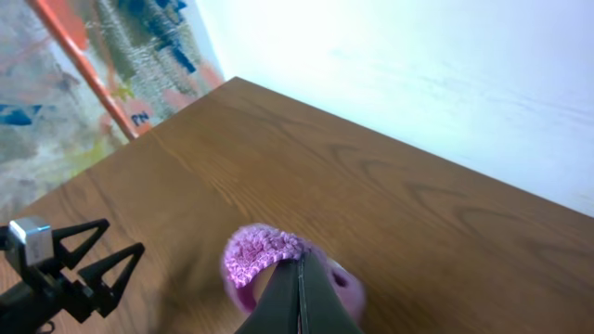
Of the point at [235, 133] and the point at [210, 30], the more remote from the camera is the point at [210, 30].
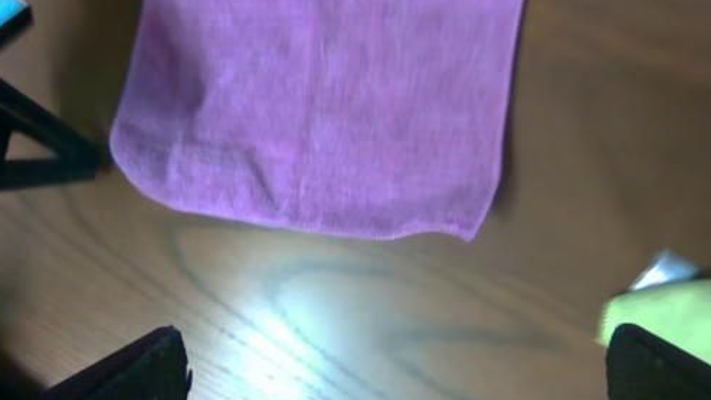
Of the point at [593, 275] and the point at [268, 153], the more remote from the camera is the point at [268, 153].
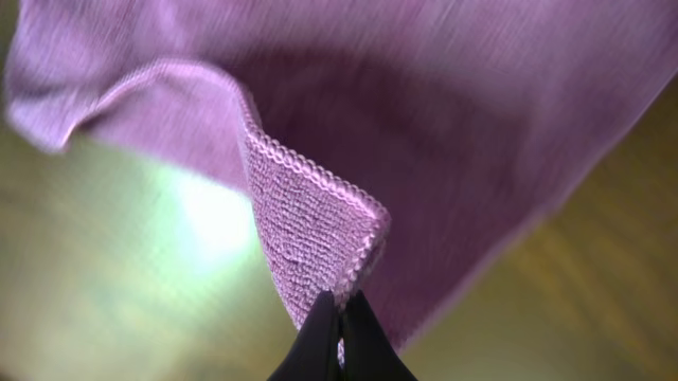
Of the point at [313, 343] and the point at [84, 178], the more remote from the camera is the point at [84, 178].
